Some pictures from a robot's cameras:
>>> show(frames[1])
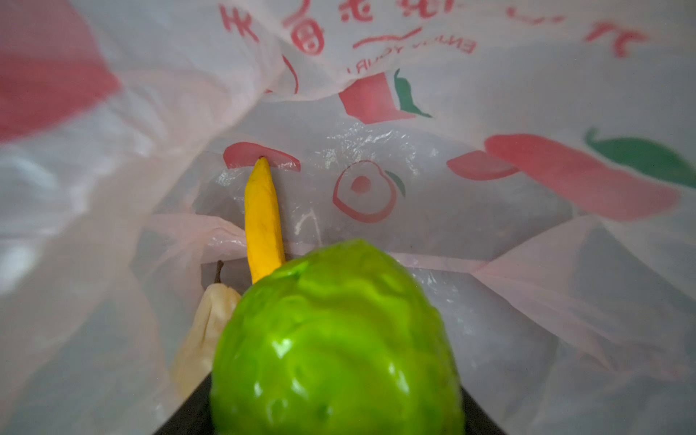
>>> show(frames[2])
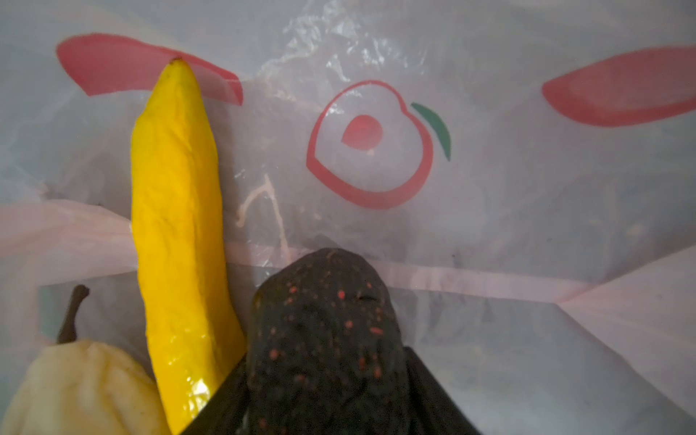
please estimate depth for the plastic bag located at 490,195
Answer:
Maybe 10cm.
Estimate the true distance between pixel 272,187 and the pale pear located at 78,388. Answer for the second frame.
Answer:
approx 9cm
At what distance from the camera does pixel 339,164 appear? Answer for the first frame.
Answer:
About 20cm from the camera.
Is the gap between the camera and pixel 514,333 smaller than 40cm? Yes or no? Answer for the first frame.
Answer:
yes
